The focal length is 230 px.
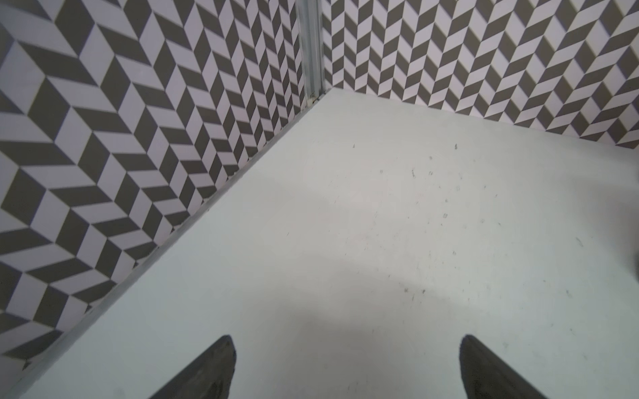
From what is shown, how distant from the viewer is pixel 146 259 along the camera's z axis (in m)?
0.272

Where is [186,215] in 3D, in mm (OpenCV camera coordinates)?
(-177, 21, 313)

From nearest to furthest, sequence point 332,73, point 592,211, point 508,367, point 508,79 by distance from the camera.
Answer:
1. point 508,367
2. point 592,211
3. point 508,79
4. point 332,73

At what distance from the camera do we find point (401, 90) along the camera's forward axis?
0.436m

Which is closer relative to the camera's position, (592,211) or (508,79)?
(592,211)

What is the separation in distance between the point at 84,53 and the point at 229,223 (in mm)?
171

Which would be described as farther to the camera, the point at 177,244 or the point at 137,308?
the point at 177,244

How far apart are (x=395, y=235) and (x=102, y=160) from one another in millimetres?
288

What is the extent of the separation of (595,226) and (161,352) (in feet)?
1.438

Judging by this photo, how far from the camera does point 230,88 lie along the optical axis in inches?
12.94

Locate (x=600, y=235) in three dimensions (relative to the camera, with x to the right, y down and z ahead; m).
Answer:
(0.302, 0.035, 0.221)

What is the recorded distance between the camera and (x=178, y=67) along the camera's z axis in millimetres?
259

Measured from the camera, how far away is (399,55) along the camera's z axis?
1.316 ft

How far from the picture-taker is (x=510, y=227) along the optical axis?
23.5 centimetres

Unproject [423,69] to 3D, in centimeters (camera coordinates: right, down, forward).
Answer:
(18.5, -21.5, 39.9)

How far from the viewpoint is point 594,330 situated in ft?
0.537

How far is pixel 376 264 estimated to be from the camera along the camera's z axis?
0.212 metres

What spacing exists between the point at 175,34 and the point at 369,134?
0.270 meters

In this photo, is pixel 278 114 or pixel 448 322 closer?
pixel 448 322

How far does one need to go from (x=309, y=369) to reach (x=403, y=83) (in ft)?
1.471

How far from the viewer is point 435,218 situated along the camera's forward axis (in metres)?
0.250

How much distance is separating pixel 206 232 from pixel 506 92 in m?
0.493

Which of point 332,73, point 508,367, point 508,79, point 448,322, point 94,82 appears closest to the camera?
point 508,367
